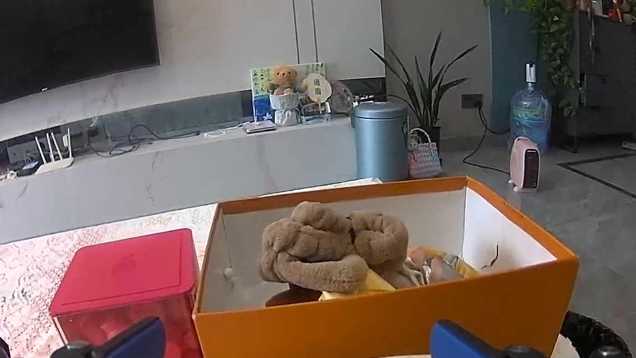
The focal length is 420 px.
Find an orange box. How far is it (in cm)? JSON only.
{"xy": [519, 300], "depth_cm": 27.4}
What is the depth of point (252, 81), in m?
1.998
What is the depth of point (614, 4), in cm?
208.2
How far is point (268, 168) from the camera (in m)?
1.927
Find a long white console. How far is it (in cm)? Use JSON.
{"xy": [166, 176], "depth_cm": 182.3}
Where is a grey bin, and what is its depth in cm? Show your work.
Location: (381, 124)
Edge pixels: (355, 140), (407, 140)
Apparent size = 407 - 355 = 52 px
Physical size ~ 23.4 cm
Depth = focal length * physical size / apparent size = 420 * 23.4 / 52 = 189.0 cm
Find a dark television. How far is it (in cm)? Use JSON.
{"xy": [68, 16], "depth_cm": 155.7}
